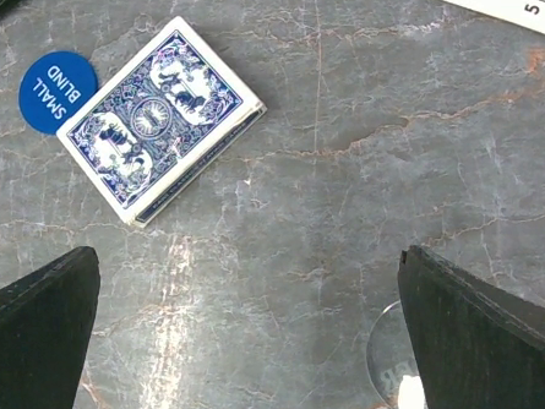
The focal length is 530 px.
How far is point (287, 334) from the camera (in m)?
0.255
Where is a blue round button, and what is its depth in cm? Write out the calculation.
Pixel: (59, 81)
Endpoints: (24, 118), (84, 59)
Size in the image = sqrt((84 - 24)^2 + (118 - 59)^2) = 84 px
Actual size ≈ 4.8 cm
Depth = focal length * actual size / size in the image = 530 * 4.8 / 84 = 30.3 cm
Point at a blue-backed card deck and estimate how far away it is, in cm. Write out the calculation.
Pixel: (174, 108)
Endpoints: (94, 183), (223, 61)
Size in the image = sqrt((223 - 94)^2 + (183 - 61)^2) = 178 px
Actual size ≈ 8.9 cm
Depth = focal length * actual size / size in the image = 530 * 8.9 / 178 = 26.5 cm
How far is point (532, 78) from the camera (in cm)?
24.7
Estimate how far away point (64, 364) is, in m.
0.120
